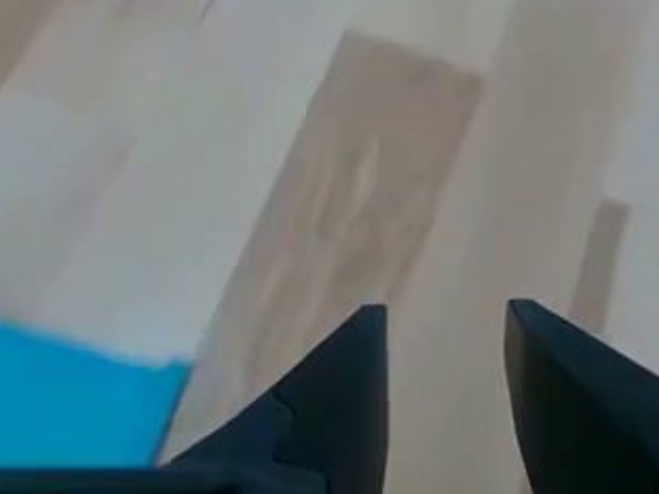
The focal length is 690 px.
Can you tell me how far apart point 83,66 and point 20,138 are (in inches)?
1.10

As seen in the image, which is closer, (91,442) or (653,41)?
(91,442)

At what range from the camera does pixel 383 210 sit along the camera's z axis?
0.631 ft

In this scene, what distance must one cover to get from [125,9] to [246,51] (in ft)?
0.131

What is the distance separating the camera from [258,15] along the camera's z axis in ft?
0.693

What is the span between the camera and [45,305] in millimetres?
183

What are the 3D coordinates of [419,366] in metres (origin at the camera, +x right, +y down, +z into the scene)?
(0.024, 0.031, 0.178)

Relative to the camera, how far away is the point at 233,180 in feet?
0.638

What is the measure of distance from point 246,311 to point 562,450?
0.374 feet

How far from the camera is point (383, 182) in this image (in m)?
0.195

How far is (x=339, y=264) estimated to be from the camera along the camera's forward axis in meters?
0.187

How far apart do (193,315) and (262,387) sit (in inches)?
1.04

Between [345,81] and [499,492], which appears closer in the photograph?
[499,492]

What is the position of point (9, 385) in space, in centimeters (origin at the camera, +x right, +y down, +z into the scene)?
(-7.8, 3.4, 17.4)

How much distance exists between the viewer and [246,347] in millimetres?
180

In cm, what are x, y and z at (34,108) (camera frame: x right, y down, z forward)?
(-8.4, -4.0, 20.0)

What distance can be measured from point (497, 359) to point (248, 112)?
0.099m

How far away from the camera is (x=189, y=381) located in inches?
7.00

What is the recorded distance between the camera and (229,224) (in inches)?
7.50
